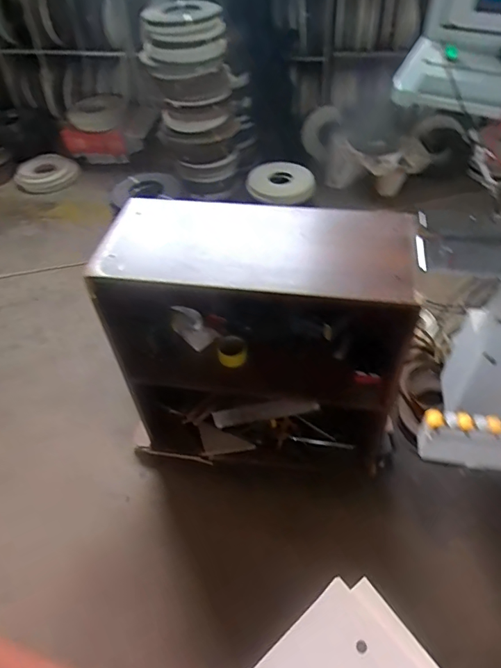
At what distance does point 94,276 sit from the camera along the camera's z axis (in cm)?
113.4

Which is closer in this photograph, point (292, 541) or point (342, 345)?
point (342, 345)

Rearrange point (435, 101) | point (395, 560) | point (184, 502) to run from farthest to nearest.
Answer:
point (184, 502), point (395, 560), point (435, 101)

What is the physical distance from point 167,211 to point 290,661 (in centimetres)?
112.6

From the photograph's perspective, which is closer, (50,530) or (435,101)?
(435,101)

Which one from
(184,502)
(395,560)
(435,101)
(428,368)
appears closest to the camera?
(435,101)

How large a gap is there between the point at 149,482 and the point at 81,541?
314 millimetres

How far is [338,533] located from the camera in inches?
66.85

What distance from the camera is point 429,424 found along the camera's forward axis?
809mm

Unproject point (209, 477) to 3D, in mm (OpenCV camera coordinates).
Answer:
(-155, 541, 1735)

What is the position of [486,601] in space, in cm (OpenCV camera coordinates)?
(74.3, 84.1, 143.2)

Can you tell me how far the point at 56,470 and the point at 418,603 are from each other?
1.397 m

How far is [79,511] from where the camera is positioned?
5.638ft

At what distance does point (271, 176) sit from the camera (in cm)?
273.2

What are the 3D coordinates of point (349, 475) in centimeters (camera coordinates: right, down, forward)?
(37.1, 52.9, 171.3)

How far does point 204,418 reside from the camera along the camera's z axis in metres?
1.684

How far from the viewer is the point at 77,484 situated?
175.9 centimetres

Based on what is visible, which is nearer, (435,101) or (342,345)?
(435,101)

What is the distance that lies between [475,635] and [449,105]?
5.045 ft

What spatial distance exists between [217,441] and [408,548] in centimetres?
76.6

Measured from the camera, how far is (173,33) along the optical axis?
2301 millimetres

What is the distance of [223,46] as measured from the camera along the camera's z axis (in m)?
2.346

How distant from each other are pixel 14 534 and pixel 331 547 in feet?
3.813
